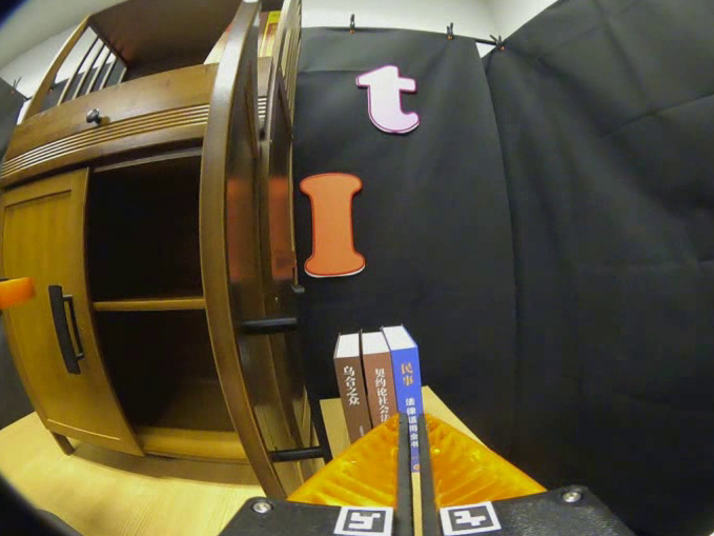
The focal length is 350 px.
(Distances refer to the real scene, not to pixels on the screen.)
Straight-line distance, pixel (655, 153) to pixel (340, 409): 40.3 inches.
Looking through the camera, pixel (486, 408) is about 39.5 inches away.
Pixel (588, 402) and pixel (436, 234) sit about 28.5 inches from each other.
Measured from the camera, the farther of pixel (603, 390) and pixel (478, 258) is pixel (478, 258).
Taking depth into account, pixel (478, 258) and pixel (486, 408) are 23.1 inches apart.
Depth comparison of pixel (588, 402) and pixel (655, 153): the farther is pixel (588, 402).
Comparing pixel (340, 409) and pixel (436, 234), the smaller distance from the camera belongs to pixel (340, 409).
